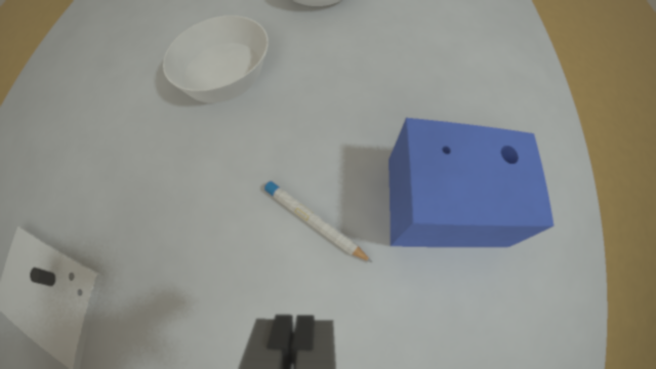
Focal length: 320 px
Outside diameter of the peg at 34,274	15 mm
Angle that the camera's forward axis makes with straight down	23 degrees
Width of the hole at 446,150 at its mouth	7 mm
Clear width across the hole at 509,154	17 mm
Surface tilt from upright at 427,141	90 degrees
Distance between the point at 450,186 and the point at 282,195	139 mm
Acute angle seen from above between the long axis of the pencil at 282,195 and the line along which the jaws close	37 degrees
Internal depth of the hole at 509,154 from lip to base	16 mm
